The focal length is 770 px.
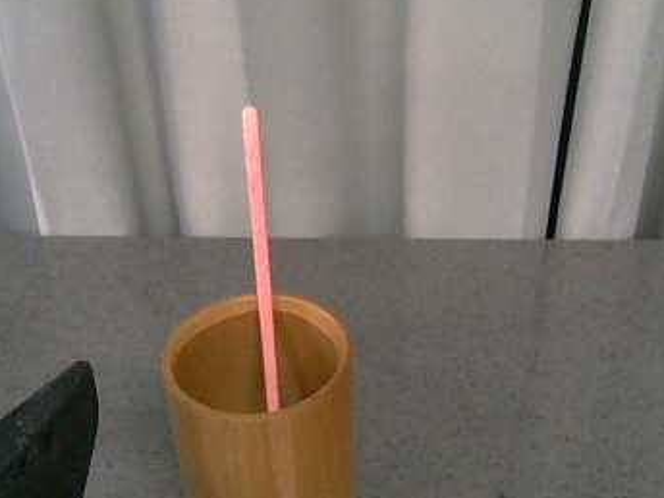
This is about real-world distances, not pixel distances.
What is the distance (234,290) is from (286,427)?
0.296 m

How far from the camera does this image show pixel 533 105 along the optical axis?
1.901 ft

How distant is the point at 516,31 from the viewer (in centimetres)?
54.6

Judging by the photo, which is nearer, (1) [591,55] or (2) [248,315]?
(2) [248,315]

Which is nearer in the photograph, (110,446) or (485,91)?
(110,446)

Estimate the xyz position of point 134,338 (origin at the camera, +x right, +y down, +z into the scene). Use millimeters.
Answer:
(-140, 63, 546)

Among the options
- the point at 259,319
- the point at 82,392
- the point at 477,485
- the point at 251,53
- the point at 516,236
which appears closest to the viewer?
the point at 82,392

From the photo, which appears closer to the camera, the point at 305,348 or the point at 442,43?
the point at 305,348

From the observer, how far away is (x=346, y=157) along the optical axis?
63.8cm

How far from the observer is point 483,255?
625mm

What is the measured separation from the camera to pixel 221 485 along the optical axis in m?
0.324

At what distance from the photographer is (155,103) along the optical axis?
636mm

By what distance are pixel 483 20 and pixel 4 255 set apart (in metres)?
0.428

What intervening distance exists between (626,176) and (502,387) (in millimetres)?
226

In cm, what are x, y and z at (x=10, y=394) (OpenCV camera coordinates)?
(-20.8, 9.4, 50.0)

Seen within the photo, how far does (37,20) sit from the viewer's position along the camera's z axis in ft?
1.808

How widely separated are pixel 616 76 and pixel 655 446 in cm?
26.8

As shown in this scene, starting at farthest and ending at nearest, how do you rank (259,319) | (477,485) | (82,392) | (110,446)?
(110,446) → (477,485) → (259,319) → (82,392)

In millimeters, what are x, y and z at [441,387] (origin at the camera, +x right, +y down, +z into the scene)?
(70, 88, 498)

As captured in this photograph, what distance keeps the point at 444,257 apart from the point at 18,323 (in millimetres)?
329

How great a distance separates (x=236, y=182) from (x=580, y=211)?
285 mm

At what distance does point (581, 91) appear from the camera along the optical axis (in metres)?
0.586

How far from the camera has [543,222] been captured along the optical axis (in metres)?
0.655
